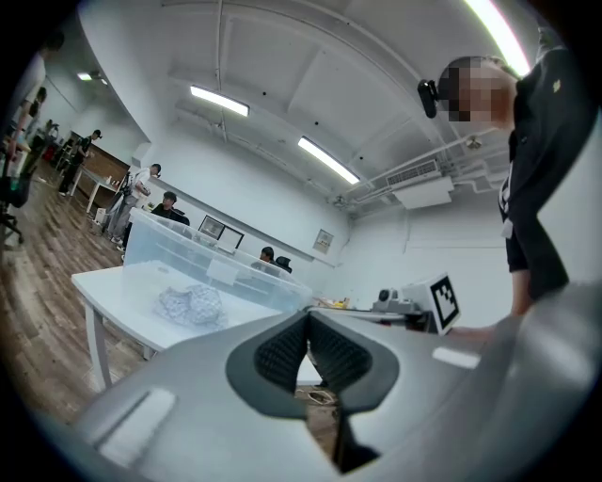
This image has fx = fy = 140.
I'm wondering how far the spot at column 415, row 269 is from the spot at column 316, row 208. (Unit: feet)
8.5
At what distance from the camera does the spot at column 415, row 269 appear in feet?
6.4
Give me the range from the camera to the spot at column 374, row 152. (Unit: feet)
7.0
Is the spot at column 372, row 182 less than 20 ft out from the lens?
yes
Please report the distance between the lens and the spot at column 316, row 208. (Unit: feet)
11.8
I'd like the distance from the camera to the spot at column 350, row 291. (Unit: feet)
9.6
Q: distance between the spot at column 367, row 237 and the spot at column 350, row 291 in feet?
4.4
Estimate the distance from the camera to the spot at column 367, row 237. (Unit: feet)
10.7
